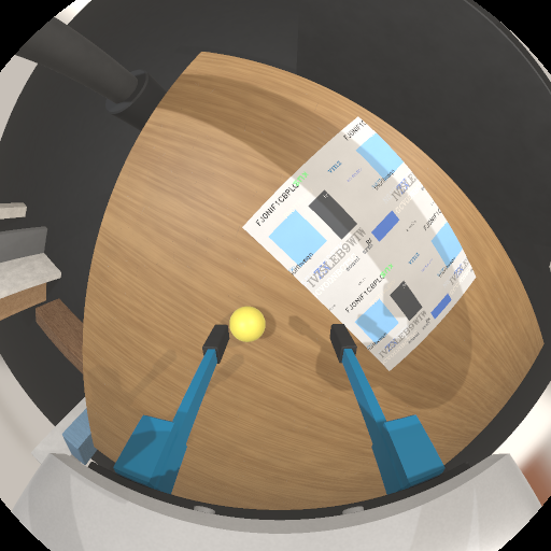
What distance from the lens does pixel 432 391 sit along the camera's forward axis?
28.6 centimetres

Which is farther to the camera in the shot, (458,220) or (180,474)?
(180,474)

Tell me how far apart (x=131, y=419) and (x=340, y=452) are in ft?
1.55

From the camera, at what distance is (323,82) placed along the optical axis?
0.54 m

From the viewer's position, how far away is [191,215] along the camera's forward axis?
249 mm

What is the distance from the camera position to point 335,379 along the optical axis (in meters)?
0.28

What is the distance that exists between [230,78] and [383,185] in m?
0.25

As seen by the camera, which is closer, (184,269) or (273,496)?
(184,269)

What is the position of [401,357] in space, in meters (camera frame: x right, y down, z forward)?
(0.193, 0.123, 0.273)

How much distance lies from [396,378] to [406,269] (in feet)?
0.58

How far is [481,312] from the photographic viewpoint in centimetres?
25.1

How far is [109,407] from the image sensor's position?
0.34 meters

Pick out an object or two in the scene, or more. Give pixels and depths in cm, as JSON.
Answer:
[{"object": "ball", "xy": [246, 324], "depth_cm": 22.9}]

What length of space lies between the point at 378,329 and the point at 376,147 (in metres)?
0.24

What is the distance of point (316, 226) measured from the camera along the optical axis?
0.24 meters

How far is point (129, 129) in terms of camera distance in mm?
780

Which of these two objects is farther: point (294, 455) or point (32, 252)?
point (32, 252)

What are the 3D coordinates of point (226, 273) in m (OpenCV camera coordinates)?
(-0.060, -0.002, 0.261)
